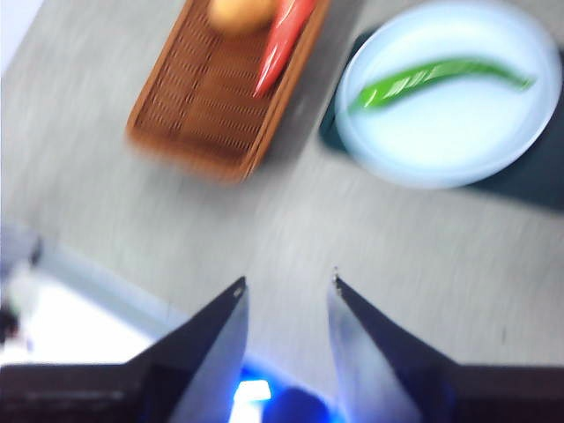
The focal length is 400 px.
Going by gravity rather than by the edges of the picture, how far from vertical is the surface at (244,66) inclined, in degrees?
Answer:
88
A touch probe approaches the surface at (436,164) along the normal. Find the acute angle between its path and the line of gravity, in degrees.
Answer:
4
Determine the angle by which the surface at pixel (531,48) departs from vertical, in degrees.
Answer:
42
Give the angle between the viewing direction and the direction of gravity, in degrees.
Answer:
27
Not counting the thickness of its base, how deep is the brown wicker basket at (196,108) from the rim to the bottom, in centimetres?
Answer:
5
